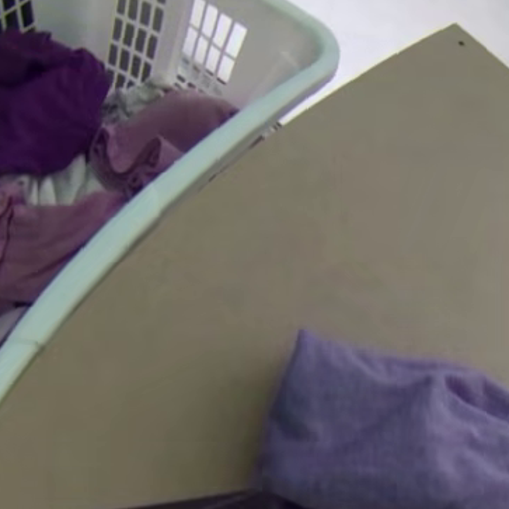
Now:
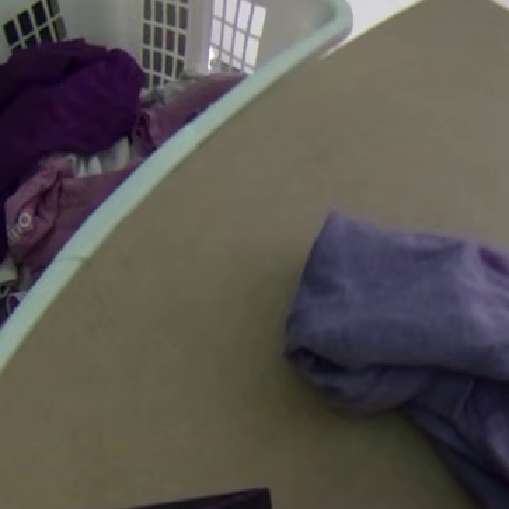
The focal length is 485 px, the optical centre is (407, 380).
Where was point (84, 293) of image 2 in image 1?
[41, 385]
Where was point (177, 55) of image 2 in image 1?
[145, 57]
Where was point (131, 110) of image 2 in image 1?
[90, 127]
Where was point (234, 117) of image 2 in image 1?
[203, 178]
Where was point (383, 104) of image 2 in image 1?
[363, 176]
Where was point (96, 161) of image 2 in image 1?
[49, 184]
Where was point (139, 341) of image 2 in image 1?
[101, 445]
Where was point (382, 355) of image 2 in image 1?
[351, 505]
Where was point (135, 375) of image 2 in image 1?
[99, 481]
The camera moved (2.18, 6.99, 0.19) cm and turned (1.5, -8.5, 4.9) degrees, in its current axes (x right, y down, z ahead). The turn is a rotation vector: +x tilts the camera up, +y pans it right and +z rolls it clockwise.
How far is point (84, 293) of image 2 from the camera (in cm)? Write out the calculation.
Same point in image 1: (41, 385)
Lens distortion: too large to triangulate
Depth by eye ≈ 21.9 cm
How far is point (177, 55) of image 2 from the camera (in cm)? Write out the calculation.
Same point in image 1: (145, 57)
Lens distortion: too large to triangulate
Depth by eye ≈ 45.0 cm
